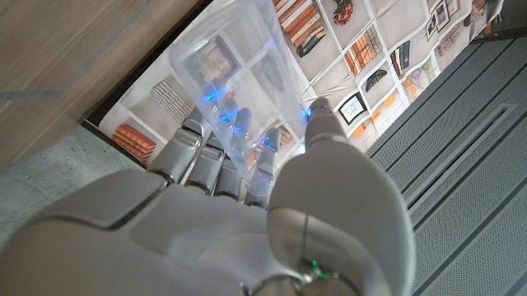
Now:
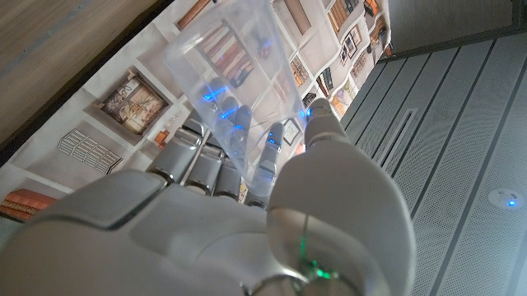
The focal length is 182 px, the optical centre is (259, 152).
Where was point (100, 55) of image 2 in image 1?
[188, 14]
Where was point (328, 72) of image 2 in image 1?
[406, 47]
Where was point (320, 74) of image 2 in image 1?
[396, 49]
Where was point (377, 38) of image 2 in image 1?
[482, 7]
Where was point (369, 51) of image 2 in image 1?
[466, 23]
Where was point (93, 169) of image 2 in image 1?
[172, 118]
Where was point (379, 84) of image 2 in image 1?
[464, 70]
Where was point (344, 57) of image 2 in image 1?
[431, 30]
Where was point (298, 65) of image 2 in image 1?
[373, 36]
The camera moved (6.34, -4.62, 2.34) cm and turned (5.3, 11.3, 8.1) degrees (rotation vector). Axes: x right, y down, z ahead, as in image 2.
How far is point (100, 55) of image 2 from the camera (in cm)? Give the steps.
Same point in image 1: (188, 14)
Lens distortion: small, but non-square pixels can throw off triangulation
Estimated depth ≈ 48.8 cm
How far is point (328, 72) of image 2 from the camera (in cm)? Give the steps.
Same point in image 1: (406, 47)
Lens distortion: small, but non-square pixels can throw off triangulation
Estimated depth ≈ 89.7 cm
